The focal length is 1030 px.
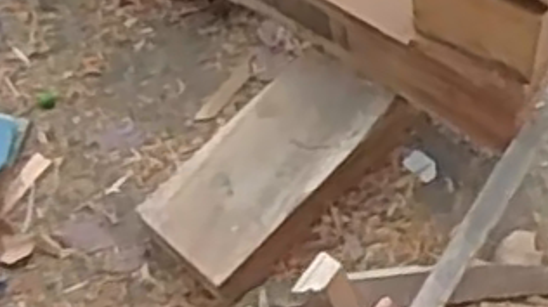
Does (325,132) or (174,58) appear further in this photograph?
(174,58)

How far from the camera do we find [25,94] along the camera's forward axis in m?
1.116

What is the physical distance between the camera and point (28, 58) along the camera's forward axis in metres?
1.136

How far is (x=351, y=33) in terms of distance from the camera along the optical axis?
3.031 ft

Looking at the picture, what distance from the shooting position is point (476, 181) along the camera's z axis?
1.004 meters

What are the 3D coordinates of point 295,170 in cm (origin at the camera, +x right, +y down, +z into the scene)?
(2.0, 1.6, 95.2)

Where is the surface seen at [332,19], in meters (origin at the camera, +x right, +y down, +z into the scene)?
(0.053, -0.121, 0.931)

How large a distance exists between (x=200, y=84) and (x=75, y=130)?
0.444 feet

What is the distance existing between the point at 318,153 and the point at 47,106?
321 millimetres

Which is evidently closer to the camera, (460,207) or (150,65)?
(460,207)

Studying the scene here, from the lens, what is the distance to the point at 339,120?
3.197ft

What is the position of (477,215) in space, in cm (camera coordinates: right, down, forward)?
(17.5, 5.4, 87.6)

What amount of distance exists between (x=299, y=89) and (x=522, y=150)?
232 millimetres

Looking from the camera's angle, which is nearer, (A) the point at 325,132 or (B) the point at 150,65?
(A) the point at 325,132

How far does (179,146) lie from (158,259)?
125 millimetres

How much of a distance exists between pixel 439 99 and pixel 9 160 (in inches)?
17.57

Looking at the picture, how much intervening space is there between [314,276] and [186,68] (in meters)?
0.604

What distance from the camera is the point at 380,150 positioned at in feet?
3.337

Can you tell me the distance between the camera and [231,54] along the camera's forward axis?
109.9 centimetres

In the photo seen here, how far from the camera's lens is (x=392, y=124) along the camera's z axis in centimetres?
101.6

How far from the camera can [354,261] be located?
0.963 meters
